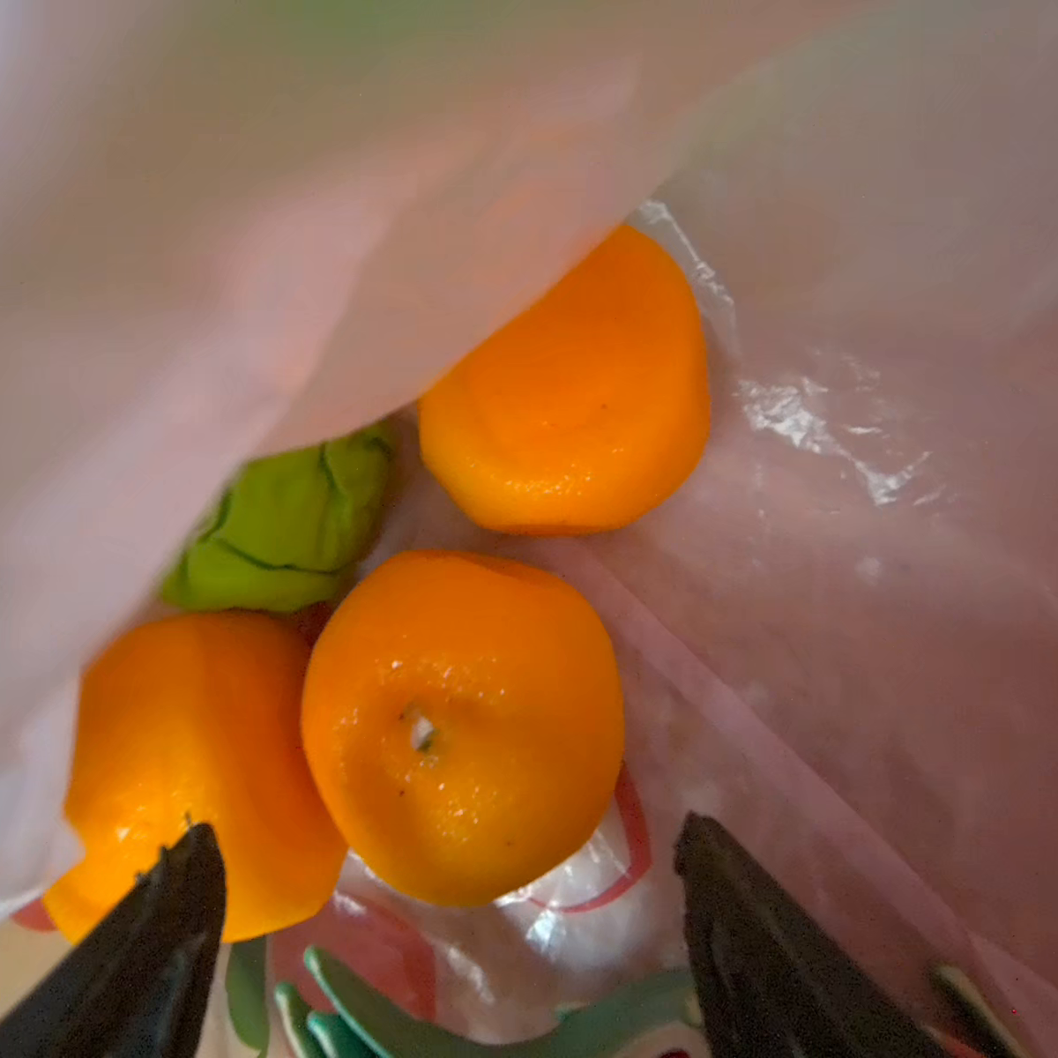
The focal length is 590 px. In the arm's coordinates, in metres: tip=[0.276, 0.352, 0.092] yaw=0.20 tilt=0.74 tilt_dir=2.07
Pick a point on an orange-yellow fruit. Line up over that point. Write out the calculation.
Orange-yellow fruit: at (465, 725)
Going straight down, the gripper lands at: (474, 818)
Error right in the image ≈ -0.001 m
Error up in the image ≈ 0.016 m
Image right, in the arm's axes = (cos(yaw), sin(yaw)) = (cos(0.20), sin(0.20)) = (0.980, 0.199)
Image up, in the arm's axes = (-sin(yaw), cos(yaw)) = (-0.199, 0.980)
Move = error right · image right + error up · image up = -0.001 · (0.980, 0.199) + 0.016 · (-0.199, 0.980) = (-0.004, 0.015) m
Goal = tip + move = (0.276, 0.352) + (-0.004, 0.015) = (0.272, 0.367) m
Length of the move = √((-0.004)² + 0.015²) = 0.016 m
Lined up already (within 0.02 m)? 0.016 < 0.02, so yes
